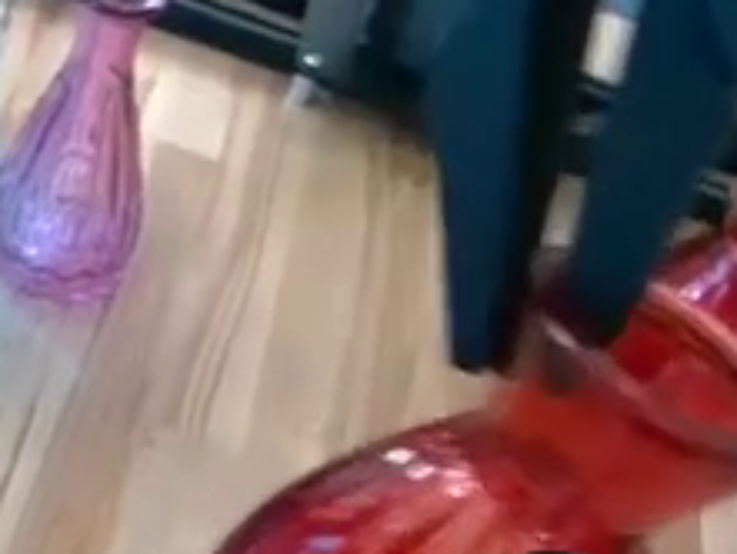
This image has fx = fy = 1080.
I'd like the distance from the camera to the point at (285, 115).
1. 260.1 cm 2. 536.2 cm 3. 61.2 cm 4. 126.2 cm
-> 3.
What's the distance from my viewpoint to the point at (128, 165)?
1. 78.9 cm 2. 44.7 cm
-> 2.
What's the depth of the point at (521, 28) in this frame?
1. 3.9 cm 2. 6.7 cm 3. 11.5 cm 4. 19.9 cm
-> 3.
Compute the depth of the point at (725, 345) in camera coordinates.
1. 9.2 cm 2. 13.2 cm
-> 2.
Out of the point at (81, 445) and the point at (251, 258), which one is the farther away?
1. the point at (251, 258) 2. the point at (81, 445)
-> 1.
